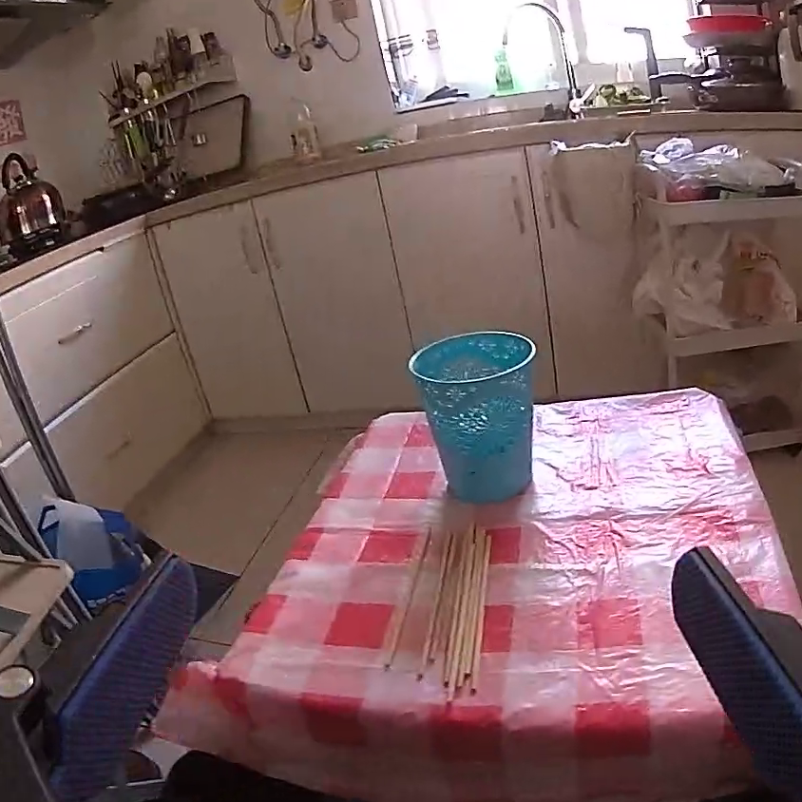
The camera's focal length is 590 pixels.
Query: From this photo, how wide is the teal perforated bucket?
Result: 11.3 cm
Query: Tell me the actual length of the teal perforated bucket.
Result: 19.5 cm
Query: Work out which of the teal perforated bucket and the kettle at pixel (30, 211) is closer to the camera.
Result: the teal perforated bucket
